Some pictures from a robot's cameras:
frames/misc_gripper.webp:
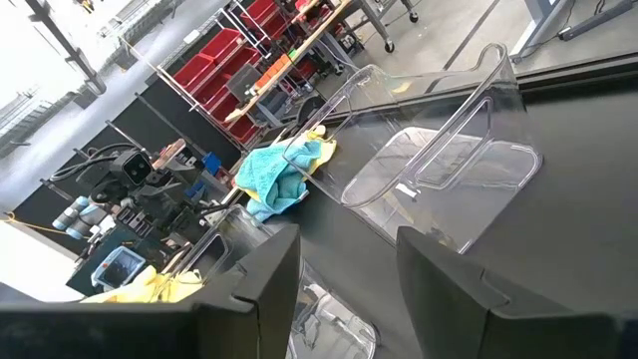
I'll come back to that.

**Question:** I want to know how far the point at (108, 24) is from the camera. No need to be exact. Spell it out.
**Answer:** twelve feet

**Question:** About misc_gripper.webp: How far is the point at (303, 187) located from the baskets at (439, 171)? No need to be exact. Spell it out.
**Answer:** one foot

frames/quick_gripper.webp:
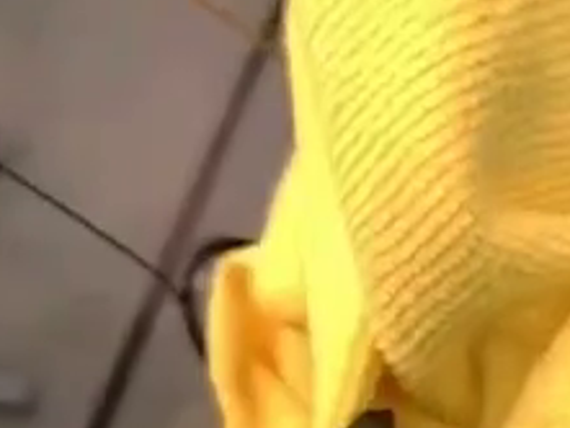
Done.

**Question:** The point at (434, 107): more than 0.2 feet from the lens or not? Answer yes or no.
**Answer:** yes

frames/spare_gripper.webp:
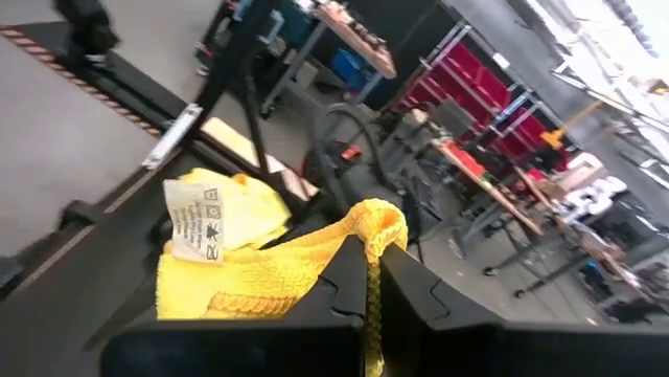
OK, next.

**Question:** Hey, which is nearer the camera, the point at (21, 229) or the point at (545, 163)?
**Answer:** the point at (21, 229)

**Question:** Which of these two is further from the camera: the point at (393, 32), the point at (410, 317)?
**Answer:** the point at (393, 32)

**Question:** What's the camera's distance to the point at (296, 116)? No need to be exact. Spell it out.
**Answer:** eleven feet

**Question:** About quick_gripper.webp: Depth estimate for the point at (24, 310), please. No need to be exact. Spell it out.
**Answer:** eight feet

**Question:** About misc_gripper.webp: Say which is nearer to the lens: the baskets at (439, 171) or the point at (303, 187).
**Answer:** the baskets at (439, 171)

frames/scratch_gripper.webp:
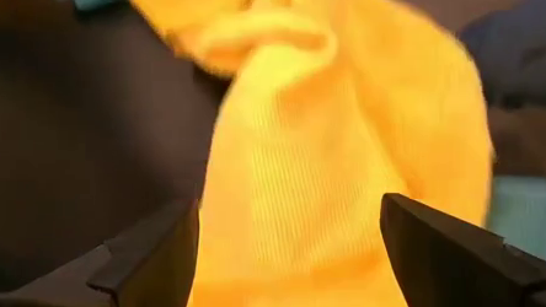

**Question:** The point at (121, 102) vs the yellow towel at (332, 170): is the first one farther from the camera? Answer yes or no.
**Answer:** yes

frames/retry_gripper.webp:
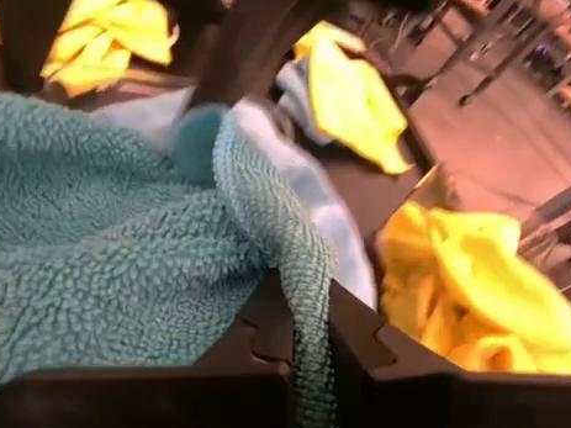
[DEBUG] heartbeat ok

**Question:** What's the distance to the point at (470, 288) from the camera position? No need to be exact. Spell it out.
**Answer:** one foot

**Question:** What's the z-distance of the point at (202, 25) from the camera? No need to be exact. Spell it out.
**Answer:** two feet

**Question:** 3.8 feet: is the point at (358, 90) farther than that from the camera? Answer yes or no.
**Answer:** no

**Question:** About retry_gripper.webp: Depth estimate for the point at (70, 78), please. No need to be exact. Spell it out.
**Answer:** one foot

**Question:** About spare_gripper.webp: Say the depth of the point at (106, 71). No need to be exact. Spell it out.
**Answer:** two feet

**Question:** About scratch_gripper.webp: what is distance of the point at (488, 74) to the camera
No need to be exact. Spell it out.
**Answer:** two feet

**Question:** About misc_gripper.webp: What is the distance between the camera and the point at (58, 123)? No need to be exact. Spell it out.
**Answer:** twelve feet

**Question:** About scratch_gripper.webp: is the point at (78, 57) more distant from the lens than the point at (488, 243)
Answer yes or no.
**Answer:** yes

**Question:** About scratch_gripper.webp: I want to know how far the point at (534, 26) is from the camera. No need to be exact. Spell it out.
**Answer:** two feet

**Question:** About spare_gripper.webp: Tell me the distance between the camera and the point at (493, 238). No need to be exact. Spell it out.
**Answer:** sixteen feet

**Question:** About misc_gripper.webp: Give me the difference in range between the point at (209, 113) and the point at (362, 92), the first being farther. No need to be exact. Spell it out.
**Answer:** eleven feet

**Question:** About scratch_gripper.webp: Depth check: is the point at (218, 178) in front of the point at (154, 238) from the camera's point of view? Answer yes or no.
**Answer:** no

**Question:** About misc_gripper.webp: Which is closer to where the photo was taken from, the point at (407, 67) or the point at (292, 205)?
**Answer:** the point at (292, 205)

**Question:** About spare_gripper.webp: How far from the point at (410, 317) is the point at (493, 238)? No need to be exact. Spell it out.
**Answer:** eighteen feet

